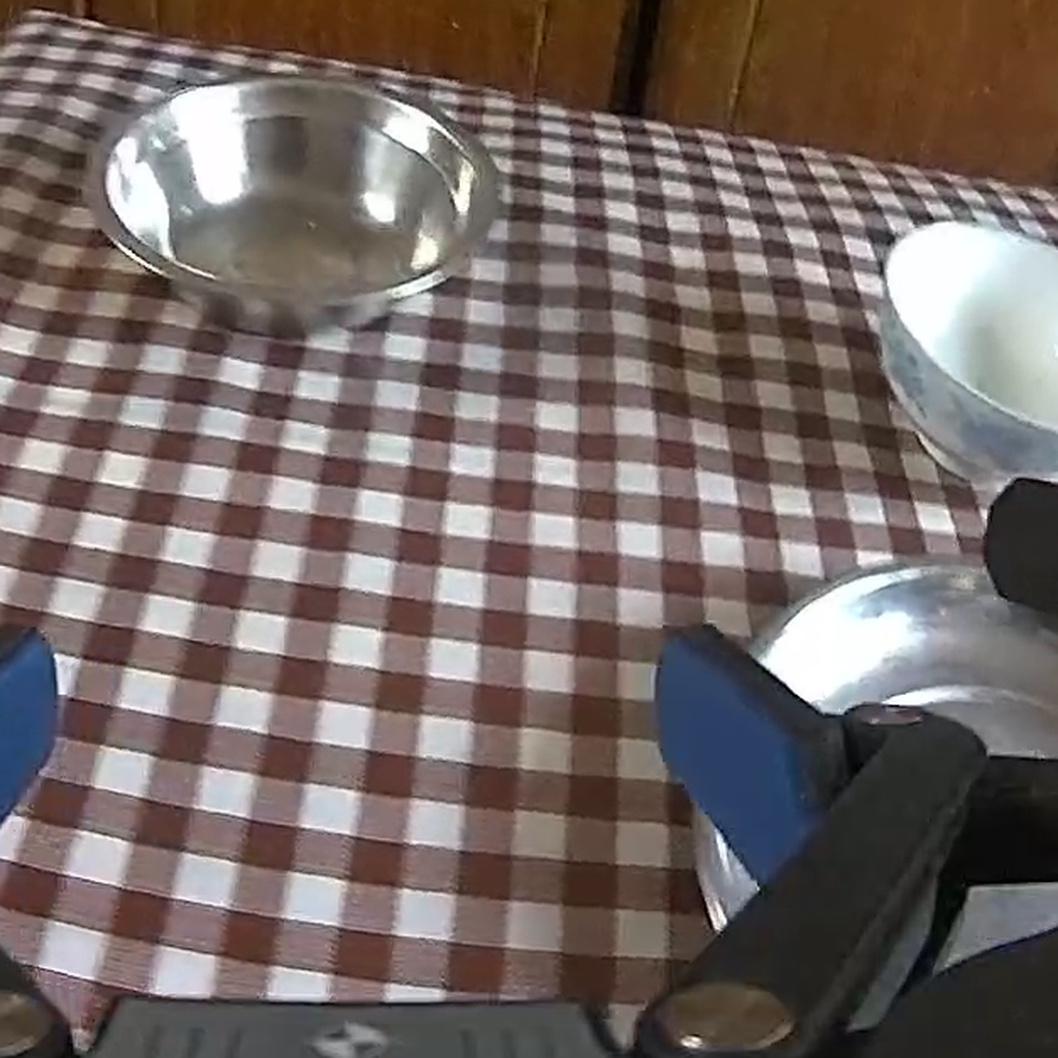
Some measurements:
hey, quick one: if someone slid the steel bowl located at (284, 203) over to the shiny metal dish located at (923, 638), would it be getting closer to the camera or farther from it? closer
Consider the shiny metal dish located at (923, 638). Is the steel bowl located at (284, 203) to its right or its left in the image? left
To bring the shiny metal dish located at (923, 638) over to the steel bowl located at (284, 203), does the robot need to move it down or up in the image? up
